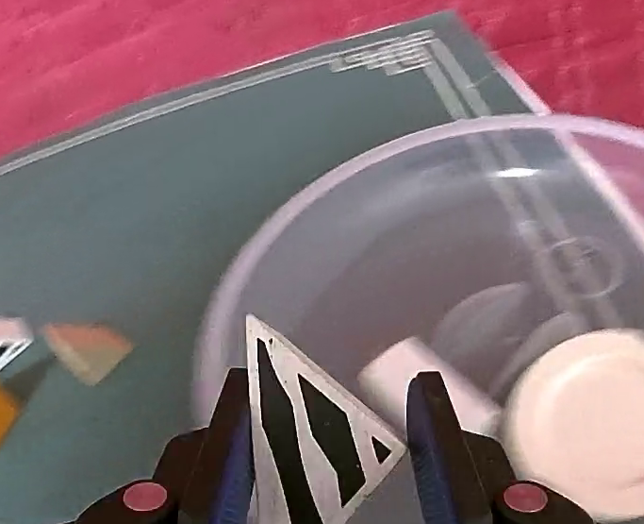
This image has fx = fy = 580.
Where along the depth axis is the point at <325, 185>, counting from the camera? Around 27.0 centimetres
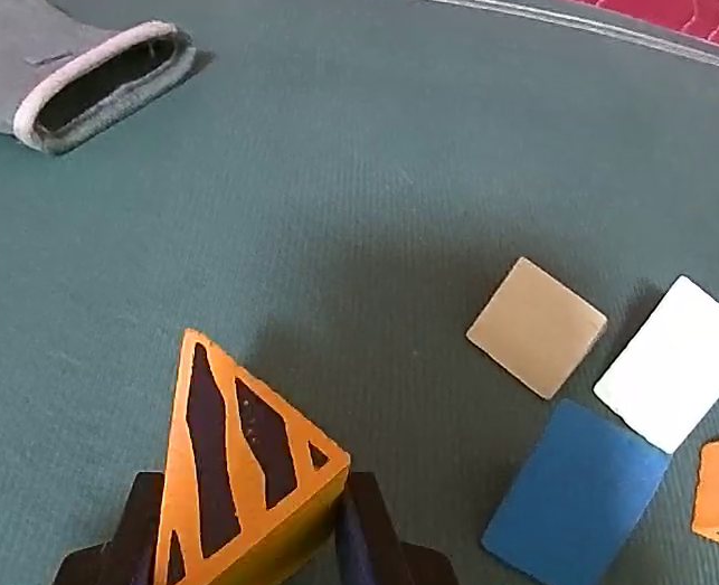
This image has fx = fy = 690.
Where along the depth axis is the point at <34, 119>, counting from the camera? Around 19.7 centimetres
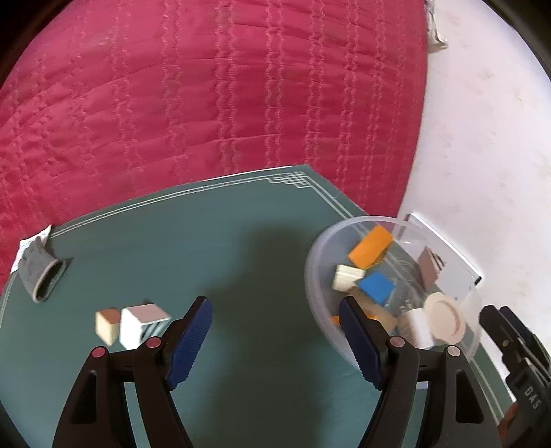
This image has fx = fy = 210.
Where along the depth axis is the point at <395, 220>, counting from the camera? Around 26.7 centimetres
